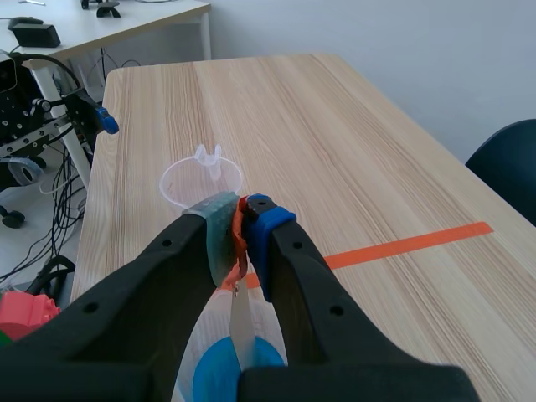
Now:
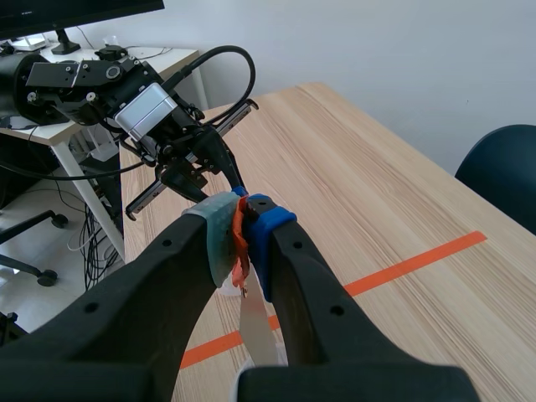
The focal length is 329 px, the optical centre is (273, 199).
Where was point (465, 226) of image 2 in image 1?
[470, 215]
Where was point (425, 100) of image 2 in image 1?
[439, 93]
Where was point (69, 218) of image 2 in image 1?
[48, 162]
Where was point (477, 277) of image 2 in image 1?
[479, 269]
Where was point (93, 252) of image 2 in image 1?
[66, 200]
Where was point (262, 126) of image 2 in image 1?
[265, 84]
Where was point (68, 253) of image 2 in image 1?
[39, 197]
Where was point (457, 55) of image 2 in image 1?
[483, 48]
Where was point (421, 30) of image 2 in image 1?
[451, 15]
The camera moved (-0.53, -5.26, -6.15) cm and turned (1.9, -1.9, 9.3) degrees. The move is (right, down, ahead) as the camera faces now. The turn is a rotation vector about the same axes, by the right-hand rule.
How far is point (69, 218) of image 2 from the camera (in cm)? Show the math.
Same point in image 1: (48, 162)
Lens distortion: small
With the camera's turn undone = (48, 162) rotated by (-1.9, 1.9, -9.3) degrees = (62, 209)
Parallax in y = 209 − 218 = -9 px, too small to triangulate
Depth ≈ 178.9 cm
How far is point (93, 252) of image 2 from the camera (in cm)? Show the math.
Same point in image 1: (66, 200)
Lens distortion: small
With the camera's turn undone = (66, 200) rotated by (-1.9, 1.9, -9.3) degrees = (84, 243)
Parallax in x = 84 − 93 = -9 px, too small to triangulate
Depth ≈ 143.5 cm
